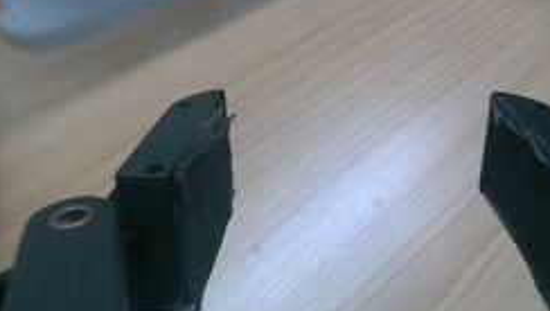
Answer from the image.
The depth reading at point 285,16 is twenty-eight centimetres.
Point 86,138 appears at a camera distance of twenty-three centimetres.
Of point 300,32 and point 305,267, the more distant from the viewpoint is point 300,32.
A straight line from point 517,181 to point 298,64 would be eighteen centimetres long.
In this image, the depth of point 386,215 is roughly twenty-one centimetres.
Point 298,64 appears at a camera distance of twenty-six centimetres.
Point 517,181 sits nine centimetres from the camera.
